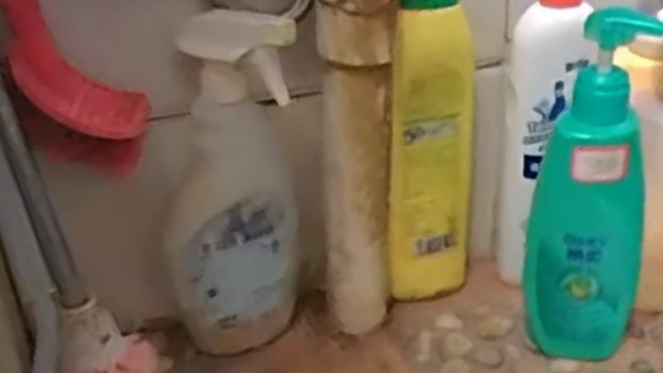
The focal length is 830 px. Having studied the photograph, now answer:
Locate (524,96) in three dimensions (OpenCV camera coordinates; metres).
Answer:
(0.145, -0.067, 0.620)

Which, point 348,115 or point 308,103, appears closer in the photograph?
point 348,115

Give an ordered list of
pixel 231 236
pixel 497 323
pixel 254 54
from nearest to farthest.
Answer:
pixel 254 54 < pixel 231 236 < pixel 497 323

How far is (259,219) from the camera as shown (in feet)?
1.922

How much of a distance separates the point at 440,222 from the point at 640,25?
22.0 cm

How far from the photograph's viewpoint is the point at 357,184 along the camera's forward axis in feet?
1.914

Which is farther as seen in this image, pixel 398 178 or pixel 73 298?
pixel 398 178

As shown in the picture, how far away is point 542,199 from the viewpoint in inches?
21.70

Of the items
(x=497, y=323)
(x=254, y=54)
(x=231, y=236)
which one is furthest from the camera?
(x=497, y=323)

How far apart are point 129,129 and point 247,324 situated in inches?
7.06

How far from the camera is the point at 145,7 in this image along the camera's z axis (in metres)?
0.565

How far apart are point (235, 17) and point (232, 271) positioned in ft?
0.593

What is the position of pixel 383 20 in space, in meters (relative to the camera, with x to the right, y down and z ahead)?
(0.033, -0.103, 0.519)

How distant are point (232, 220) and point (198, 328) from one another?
0.289 ft

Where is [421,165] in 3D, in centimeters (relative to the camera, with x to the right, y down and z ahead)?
(6.7, -1.6, 61.7)

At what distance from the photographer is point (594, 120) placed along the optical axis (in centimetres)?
52.6

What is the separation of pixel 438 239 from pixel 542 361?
0.400ft

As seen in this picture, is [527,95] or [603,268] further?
[527,95]

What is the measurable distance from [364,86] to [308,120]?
83 mm

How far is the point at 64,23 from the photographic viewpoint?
1.863 feet

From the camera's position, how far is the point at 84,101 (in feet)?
1.681

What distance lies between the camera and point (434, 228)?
2.128 feet

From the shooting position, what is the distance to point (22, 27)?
50.0cm
